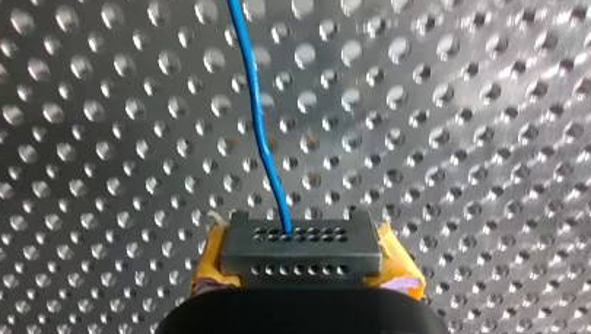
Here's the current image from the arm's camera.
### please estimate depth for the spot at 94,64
197 millimetres.

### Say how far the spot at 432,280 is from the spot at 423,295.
12 millimetres.

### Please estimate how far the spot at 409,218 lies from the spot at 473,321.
85 millimetres.

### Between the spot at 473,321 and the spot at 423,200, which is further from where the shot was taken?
The spot at 473,321.

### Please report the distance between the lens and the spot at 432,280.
246 millimetres.

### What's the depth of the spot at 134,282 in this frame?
254 millimetres.

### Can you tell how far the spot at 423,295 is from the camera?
251 millimetres.

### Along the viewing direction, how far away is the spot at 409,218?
228 millimetres.

